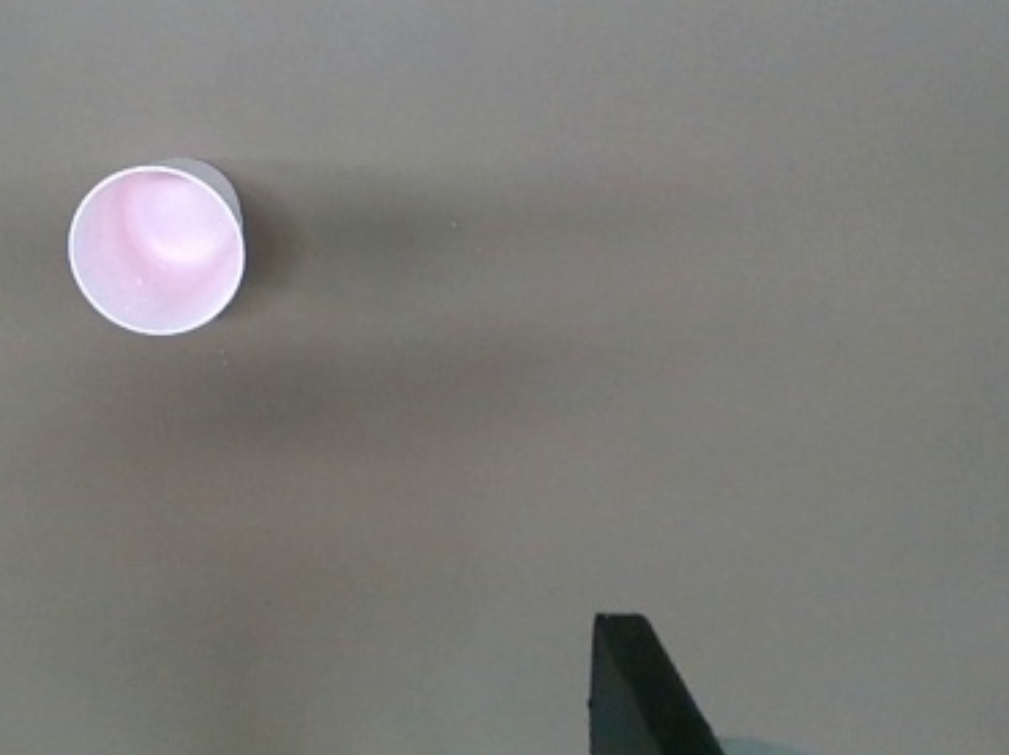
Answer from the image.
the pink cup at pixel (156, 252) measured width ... 0.084 m
